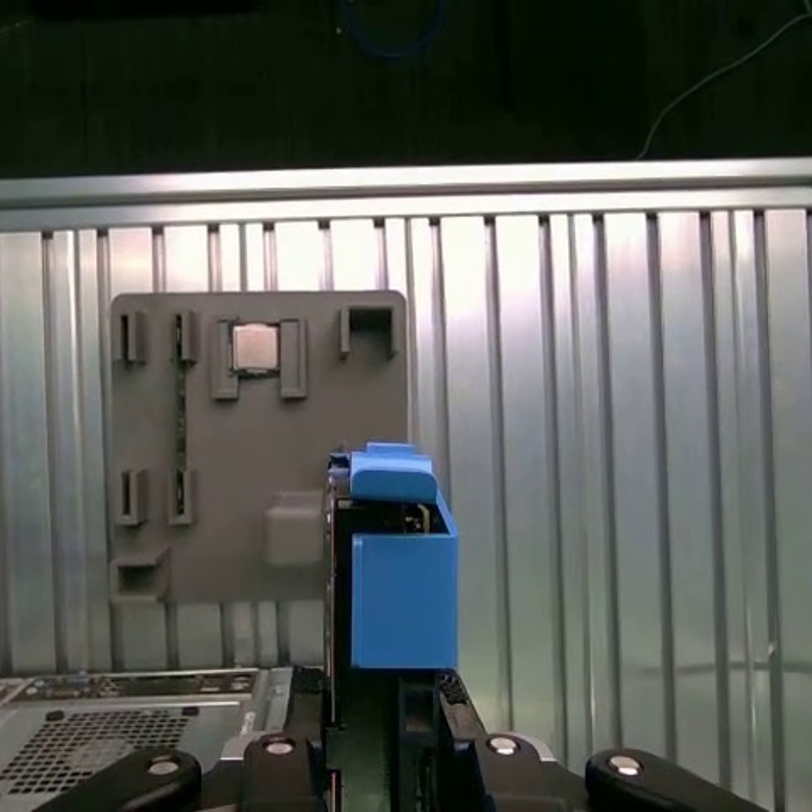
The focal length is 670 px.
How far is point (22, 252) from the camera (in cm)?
47.1
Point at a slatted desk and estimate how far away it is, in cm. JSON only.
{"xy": [641, 423], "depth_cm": 48.1}
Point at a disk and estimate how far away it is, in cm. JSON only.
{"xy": [396, 576], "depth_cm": 12.2}
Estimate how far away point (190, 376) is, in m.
0.466
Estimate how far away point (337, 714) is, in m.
0.128
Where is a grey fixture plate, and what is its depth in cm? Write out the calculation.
Position in the image: (251, 459)
Endpoints: (253, 293), (257, 601)
Size in the image = sqrt((257 - 253)^2 + (601 - 293)^2) = 308 px
Real size ≈ 21.6 cm
Distance = focal length * real size / size in the image = 670 * 21.6 / 308 = 47.0 cm
